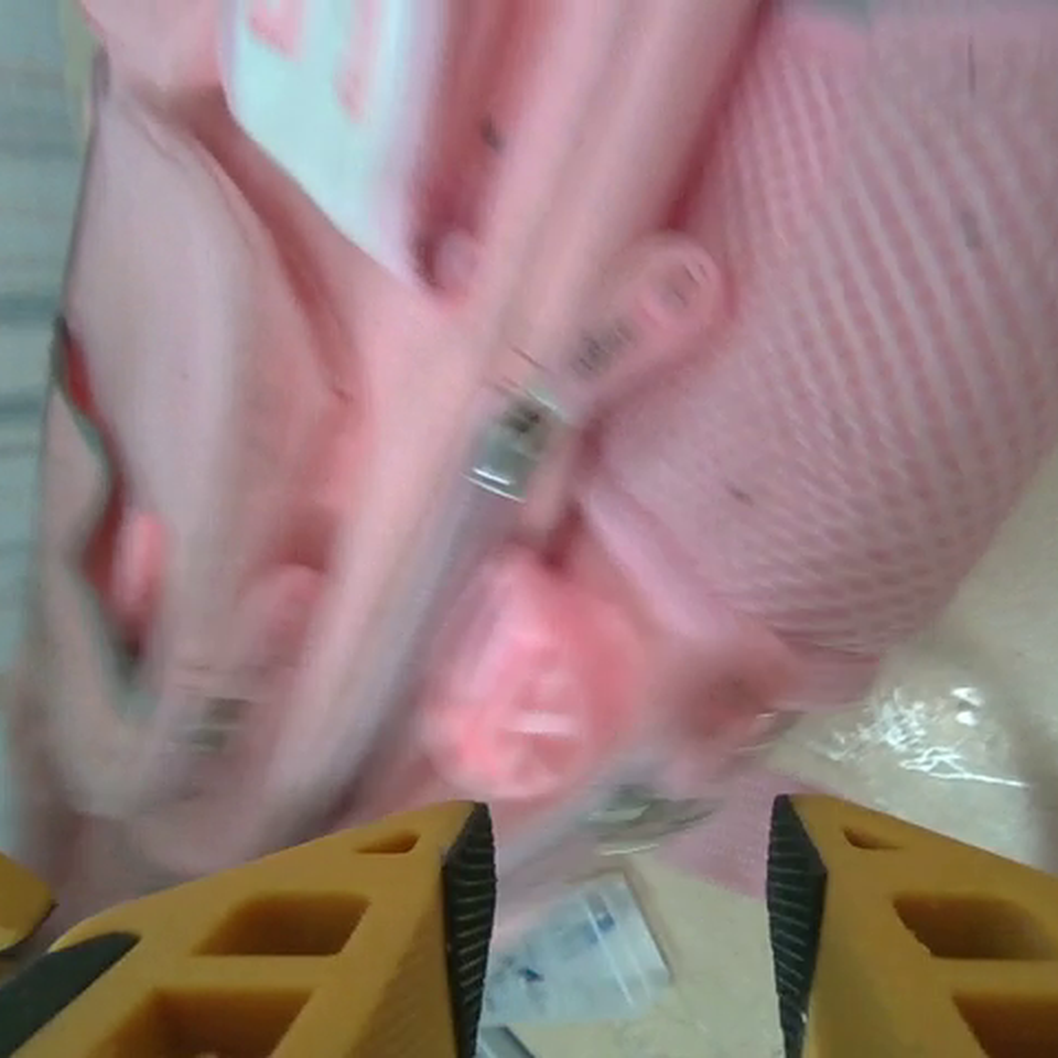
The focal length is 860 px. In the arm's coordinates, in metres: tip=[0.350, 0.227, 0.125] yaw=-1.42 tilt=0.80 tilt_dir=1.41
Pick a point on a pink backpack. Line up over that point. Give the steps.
Pink backpack: at (986, 331)
Spot straight below the gripper: (1033, 610)
Offset right in the image ≈ 0.020 m (measured parallel to the ground, though from here the point appears left of the landing spot)
Offset up in the image ≈ 0.056 m
Image right, in the arm's axes = (cos(yaw), sin(yaw)) = (cos(-1.42), sin(-1.42)) = (0.150, -0.989)
Image up, in the arm's axes = (-sin(yaw), cos(yaw)) = (0.989, 0.150)
Move = offset right × image right + offset up × image up = 0.020 × (0.150, -0.989) + 0.056 × (0.989, 0.150) = (0.058, -0.011) m
Target = tip + move = (0.350, 0.227) + (0.058, -0.011) = (0.408, 0.216) m
Length of the move = √(0.058² + (-0.011)²) = 0.059 m
Already lined up (within 0.02 m)? 0.059 ≥ 0.02, so no
